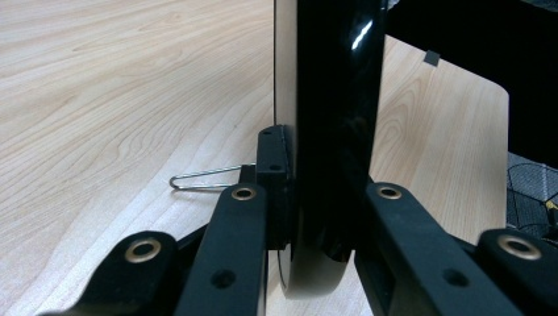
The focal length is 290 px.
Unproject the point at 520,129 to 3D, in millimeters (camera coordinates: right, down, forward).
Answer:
(826, -98, 968)

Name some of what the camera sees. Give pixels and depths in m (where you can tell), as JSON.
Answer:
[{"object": "thin black panel", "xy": [336, 99], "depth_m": 0.058}, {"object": "bent metal wire", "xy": [199, 179]}]

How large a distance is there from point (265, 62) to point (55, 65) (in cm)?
20.4

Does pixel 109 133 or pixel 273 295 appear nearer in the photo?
pixel 273 295

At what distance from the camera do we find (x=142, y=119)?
237 mm

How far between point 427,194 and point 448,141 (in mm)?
91

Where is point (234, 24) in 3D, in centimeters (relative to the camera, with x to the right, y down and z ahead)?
(-5.9, -18.1, 38.4)

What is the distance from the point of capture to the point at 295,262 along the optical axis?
7.9cm

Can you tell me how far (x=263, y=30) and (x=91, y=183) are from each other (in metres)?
0.293

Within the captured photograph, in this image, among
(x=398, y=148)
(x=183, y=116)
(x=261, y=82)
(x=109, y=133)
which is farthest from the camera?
(x=261, y=82)

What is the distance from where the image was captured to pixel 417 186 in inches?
9.69

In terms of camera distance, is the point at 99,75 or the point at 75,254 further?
the point at 99,75

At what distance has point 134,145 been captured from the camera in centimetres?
21.7

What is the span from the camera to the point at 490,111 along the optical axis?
36.0 cm

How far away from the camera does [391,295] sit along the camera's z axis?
2.50 inches

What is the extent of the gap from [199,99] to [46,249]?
162mm

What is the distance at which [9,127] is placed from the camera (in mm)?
206

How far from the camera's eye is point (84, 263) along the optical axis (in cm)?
15.6
